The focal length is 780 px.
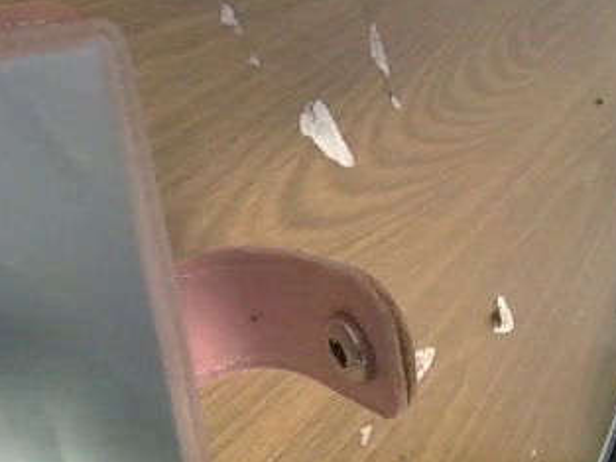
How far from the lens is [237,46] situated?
5.70 inches

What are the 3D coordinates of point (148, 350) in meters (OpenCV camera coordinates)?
(-0.022, 0.017, 0.106)

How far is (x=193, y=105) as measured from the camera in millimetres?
133

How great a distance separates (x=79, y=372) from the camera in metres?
0.10

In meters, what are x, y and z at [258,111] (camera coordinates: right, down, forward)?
(-0.010, -0.022, 0.149)

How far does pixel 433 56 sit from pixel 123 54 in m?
0.12

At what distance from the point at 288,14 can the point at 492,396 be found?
0.15 meters

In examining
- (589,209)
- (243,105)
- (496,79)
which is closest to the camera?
(243,105)

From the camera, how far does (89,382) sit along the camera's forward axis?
0.316 feet

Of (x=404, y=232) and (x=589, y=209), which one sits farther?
(x=589, y=209)

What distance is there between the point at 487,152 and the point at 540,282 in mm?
68

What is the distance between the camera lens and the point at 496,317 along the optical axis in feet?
0.84

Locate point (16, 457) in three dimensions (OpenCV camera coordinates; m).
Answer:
(-0.035, 0.027, 0.088)

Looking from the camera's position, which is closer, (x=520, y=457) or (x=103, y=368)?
(x=103, y=368)

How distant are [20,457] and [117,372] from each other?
0.02m

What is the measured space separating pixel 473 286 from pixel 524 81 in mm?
89

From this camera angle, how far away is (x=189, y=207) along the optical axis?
13.0 centimetres

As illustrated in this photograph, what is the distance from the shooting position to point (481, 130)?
0.822 feet

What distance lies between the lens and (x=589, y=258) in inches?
14.22

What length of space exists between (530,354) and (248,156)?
17.7cm

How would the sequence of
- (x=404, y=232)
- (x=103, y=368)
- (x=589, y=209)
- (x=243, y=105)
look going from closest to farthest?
(x=103, y=368) < (x=243, y=105) < (x=404, y=232) < (x=589, y=209)

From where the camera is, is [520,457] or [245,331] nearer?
[245,331]

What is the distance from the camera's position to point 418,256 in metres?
0.21
